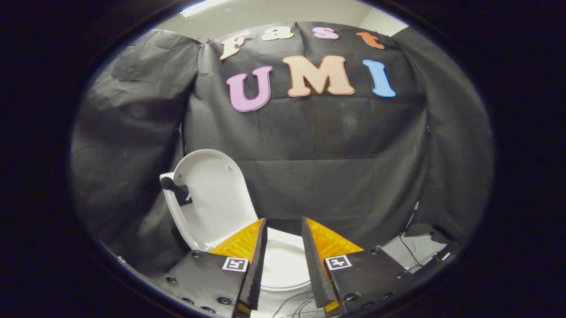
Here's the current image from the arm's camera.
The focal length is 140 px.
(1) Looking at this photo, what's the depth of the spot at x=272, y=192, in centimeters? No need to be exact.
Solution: Around 77 cm.
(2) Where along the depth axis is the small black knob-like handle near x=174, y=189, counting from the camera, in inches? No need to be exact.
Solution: About 14 in from the camera.
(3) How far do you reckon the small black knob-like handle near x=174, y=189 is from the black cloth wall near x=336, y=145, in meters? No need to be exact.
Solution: Roughly 0.71 m in a straight line.
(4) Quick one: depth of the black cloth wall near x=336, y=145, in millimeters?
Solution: The black cloth wall near x=336, y=145 sits about 673 mm away.
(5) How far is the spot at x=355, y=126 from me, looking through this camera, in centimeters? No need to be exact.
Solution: The depth is 63 cm.
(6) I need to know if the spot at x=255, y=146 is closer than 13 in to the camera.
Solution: no
